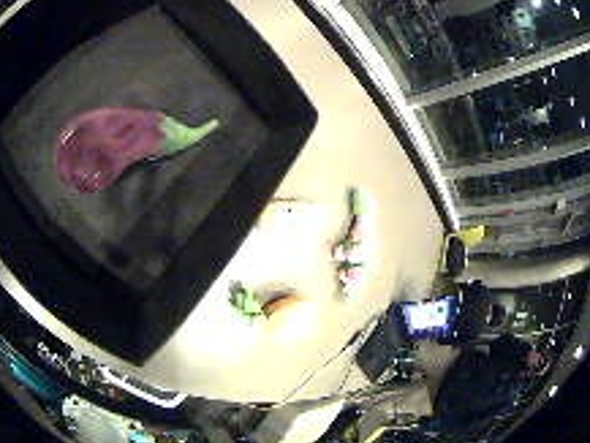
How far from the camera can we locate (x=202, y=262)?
24.2 centimetres

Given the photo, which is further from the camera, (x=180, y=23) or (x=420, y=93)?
(x=420, y=93)

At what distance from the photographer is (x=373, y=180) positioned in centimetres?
61.9

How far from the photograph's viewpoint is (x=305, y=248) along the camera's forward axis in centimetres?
47.1

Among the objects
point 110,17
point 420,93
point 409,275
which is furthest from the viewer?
point 420,93

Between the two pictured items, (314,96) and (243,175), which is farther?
(314,96)

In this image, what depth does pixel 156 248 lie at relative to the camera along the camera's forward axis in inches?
10.96

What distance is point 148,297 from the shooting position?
0.872ft

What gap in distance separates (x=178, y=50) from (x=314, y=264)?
0.524m

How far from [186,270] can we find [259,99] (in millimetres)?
289

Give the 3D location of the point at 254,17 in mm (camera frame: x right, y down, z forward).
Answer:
(-91, -451, 296)

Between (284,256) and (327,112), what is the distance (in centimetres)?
36.5

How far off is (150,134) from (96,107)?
122mm

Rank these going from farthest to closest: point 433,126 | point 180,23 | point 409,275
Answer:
1. point 433,126
2. point 409,275
3. point 180,23

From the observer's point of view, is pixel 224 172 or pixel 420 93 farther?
pixel 420 93

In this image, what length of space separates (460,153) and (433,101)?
6.057ft

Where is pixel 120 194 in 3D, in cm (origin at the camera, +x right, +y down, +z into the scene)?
(-24.6, -1.6, 23.4)

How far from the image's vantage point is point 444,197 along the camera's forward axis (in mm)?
2384

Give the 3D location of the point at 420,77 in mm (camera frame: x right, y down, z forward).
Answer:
(1454, -1425, 1647)

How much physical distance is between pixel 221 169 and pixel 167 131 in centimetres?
11.7

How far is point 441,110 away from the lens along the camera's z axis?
7.406 feet

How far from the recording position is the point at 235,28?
18.3 cm

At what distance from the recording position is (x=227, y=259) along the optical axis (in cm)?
21.7
